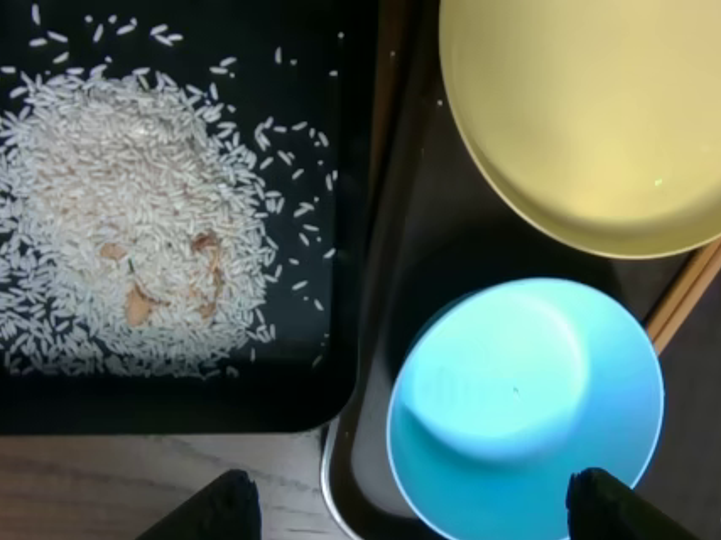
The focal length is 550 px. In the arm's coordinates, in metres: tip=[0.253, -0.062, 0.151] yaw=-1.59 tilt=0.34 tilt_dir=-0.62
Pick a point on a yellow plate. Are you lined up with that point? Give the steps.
Yellow plate: at (639, 103)
Spot straight below the gripper: (340, 321)
Gap right in the image ≈ 0.138 m
Gap up in the image ≈ 0.099 m
Image right, in the arm's axes = (cos(yaw), sin(yaw)) = (cos(-1.59), sin(-1.59)) = (-0.019, -1.000)
Image up, in the arm's axes = (-sin(yaw), cos(yaw)) = (1.000, -0.019)
Move = gap right * image right + gap up * image up = 0.138 * (-0.019, -1.000) + 0.099 * (1.000, -0.019) = (0.096, -0.140) m
New position = tip + move = (0.253, -0.062) + (0.096, -0.140) = (0.349, -0.202) m
Length of the move = sqrt(0.096^2 + (-0.140)^2) = 0.170 m
Lined up (within 0.02 m)? 0.170 >= 0.02, so no
